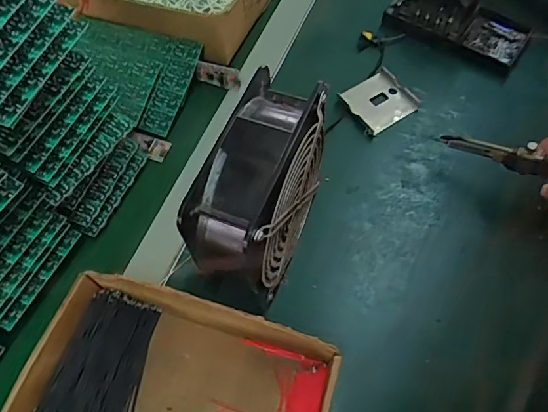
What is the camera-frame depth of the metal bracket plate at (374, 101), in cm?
52.6
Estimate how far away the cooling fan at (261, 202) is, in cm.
38.8
